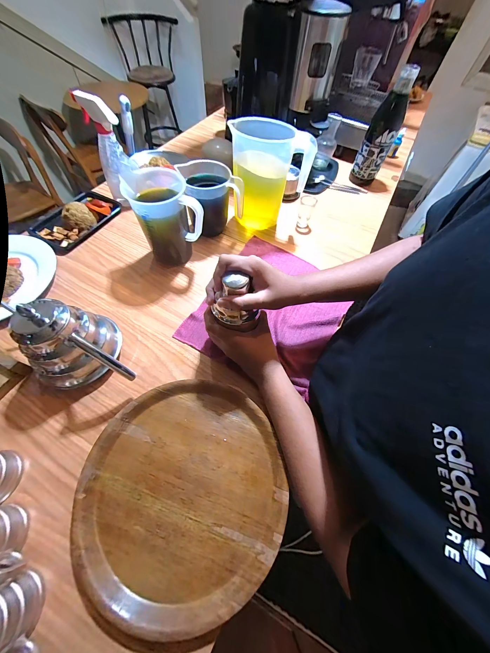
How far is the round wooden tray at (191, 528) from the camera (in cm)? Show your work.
Endpoints: (179, 380), (179, 642)
Real size ≈ 38.6 cm
Size in the image = 642 - 380 = 262 px
Focal length ≈ 230 px
Depth = focal length × real size / size in the image = 230 × 38.6 / 262 = 33.9 cm
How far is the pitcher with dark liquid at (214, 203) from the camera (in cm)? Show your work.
Endpoints: (191, 160), (221, 234)
Real size ≈ 19.7 cm
Size in the image = √((221 - 191)² + (234 - 160)²) = 80 px
Depth = focal length × real size / size in the image = 230 × 19.7 / 80 = 56.6 cm
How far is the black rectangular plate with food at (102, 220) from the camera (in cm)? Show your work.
Endpoints: (28, 233), (121, 207)
Real size ≈ 25.2 cm
Size in the image = √((121 - 28)² + (233 - 207)²) = 97 px
Depth = focal length × real size / size in the image = 230 × 25.2 / 97 = 59.8 cm
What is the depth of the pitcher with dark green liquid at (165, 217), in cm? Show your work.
Endpoints: (124, 167), (177, 267)
Real size ≈ 24.5 cm
Size in the image = √((177 - 124)² + (267 - 167)²) = 113 px
Depth = focal length × real size / size in the image = 230 × 24.5 / 113 = 49.9 cm
